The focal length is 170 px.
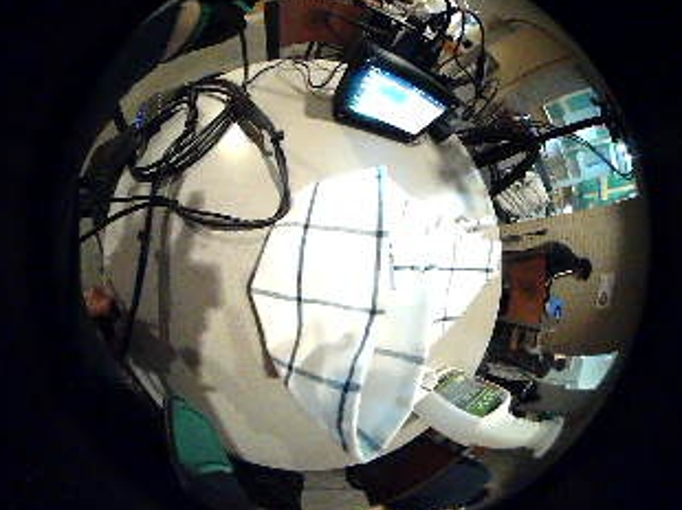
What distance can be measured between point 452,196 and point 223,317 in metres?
0.358

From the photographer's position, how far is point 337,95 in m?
0.155

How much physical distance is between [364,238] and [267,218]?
92 mm

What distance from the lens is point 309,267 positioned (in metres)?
0.117

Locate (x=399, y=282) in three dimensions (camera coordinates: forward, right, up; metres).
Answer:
(0.125, 0.045, -0.022)

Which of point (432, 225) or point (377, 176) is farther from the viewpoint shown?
point (432, 225)

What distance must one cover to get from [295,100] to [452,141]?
323mm

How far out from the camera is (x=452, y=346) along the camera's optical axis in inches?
9.29

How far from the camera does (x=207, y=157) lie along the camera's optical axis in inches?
4.73

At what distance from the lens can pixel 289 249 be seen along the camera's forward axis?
0.400 ft

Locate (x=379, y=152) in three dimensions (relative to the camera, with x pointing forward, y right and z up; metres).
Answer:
(0.191, 0.050, 0.134)

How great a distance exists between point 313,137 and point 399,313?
0.194 meters

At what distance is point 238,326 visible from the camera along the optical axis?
0.129m

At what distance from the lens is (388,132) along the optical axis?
19.3cm

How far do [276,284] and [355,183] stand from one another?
10.0 centimetres

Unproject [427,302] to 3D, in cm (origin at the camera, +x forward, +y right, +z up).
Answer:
(8.6, 4.9, -2.7)

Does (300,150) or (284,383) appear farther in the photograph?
(300,150)

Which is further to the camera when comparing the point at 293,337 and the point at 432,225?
the point at 432,225

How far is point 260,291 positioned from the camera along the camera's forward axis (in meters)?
0.119

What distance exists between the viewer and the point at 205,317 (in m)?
0.118

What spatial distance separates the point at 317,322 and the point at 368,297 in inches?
1.57
